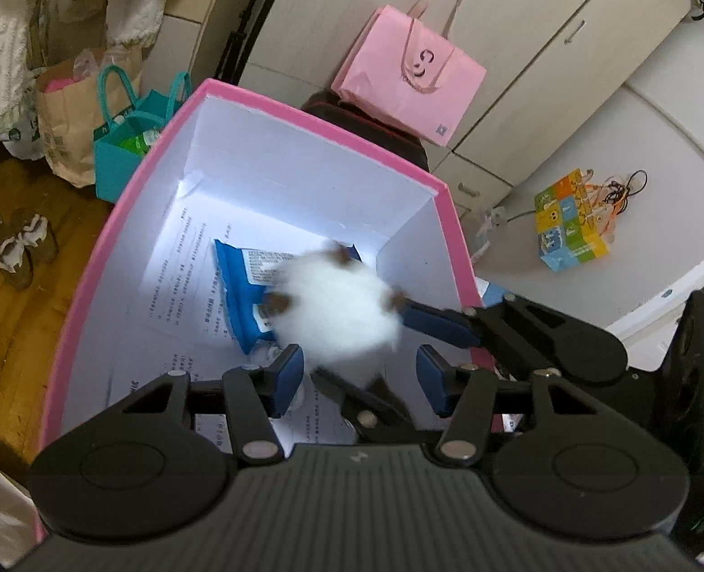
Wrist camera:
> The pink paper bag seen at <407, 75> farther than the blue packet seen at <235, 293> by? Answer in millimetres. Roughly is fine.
The pink paper bag seen at <407, 75> is farther by 462 mm.
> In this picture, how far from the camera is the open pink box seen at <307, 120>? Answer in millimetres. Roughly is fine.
213 mm from the camera.
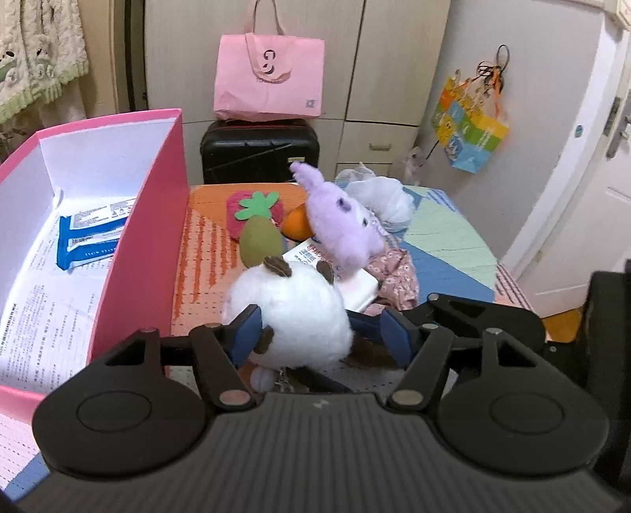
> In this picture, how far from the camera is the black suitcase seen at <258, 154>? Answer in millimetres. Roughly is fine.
799 mm from the camera.
